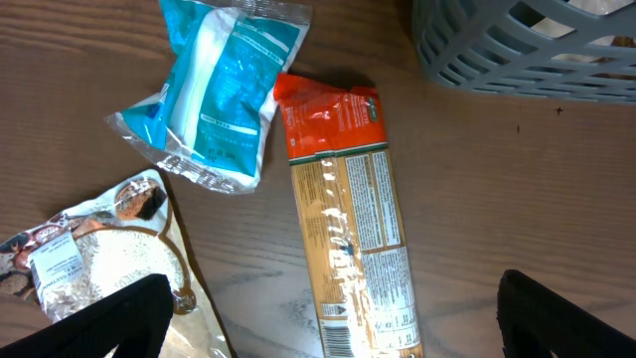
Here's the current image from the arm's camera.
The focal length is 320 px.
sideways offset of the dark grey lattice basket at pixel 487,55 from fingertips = right: 8.6 cm
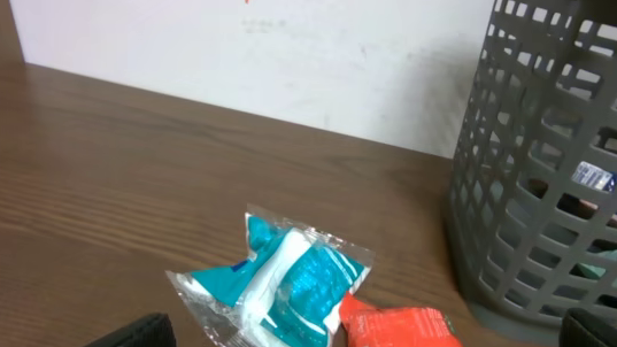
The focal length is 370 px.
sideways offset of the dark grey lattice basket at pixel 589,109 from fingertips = right: 12.9 cm
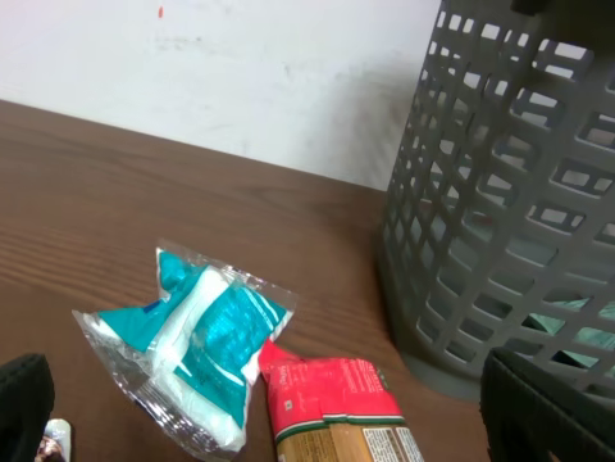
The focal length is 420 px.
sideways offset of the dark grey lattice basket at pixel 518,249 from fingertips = right: 15.2 cm
